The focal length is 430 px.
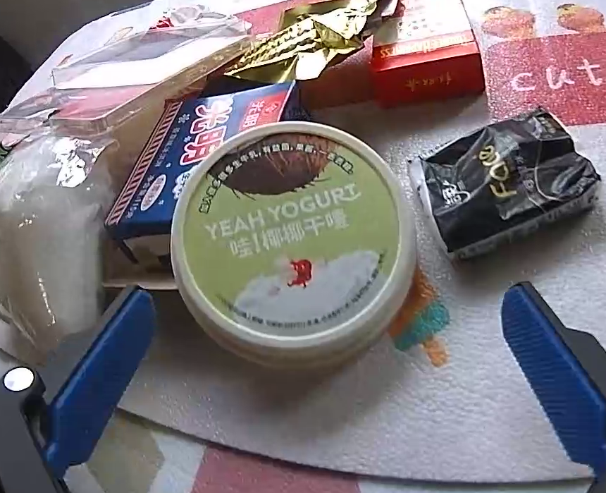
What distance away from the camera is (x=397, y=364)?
0.458ft

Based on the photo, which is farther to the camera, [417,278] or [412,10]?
[412,10]

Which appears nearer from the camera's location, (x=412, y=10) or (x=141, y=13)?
(x=412, y=10)

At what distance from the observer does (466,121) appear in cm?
18.6

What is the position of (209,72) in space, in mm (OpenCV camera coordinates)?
(-53, -94, 221)

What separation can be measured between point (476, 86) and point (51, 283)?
0.21m

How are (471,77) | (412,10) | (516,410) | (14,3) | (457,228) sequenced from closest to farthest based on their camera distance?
(516,410)
(457,228)
(471,77)
(412,10)
(14,3)

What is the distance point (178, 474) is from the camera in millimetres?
148

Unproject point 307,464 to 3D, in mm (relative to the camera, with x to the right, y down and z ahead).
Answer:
(0, 73, 132)

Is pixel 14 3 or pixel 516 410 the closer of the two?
pixel 516 410

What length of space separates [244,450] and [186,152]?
0.424ft

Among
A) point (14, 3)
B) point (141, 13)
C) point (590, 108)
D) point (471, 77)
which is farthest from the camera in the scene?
point (14, 3)

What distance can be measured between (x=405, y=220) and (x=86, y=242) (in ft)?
0.44

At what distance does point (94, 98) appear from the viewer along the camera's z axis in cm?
18.7

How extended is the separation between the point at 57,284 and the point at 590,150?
0.23 meters

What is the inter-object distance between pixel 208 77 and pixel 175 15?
0.516ft

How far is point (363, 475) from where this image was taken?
4.92 inches

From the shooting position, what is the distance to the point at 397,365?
13.9 centimetres

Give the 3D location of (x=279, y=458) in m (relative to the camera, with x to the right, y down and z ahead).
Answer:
(-0.009, 0.073, 0.137)

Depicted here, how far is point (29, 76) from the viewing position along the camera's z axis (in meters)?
0.99

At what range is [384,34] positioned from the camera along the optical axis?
0.21 meters

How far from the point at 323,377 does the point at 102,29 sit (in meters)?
0.65

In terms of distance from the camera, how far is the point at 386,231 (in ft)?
0.46
